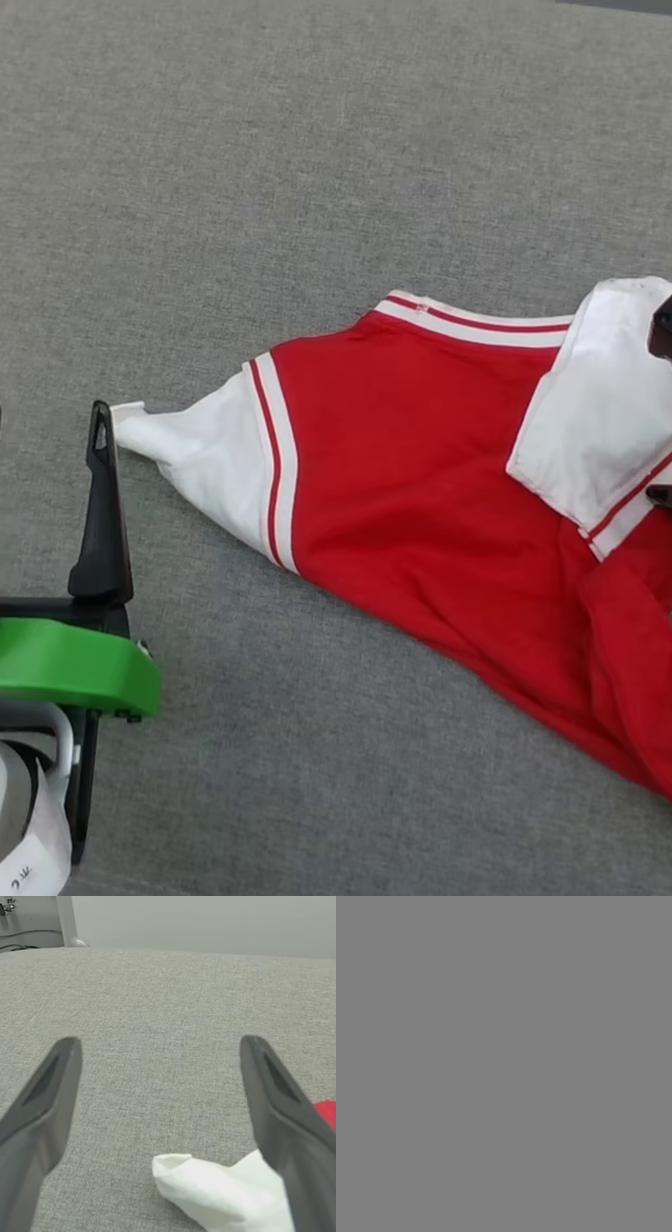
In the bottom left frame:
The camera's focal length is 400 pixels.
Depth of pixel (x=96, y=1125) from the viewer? 9.1 inches
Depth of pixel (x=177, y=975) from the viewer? 14.2 inches
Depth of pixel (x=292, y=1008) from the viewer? 12.2 inches
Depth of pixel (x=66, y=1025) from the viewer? 12.0 inches
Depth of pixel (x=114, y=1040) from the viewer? 11.3 inches
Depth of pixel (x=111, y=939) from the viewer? 26.8 inches
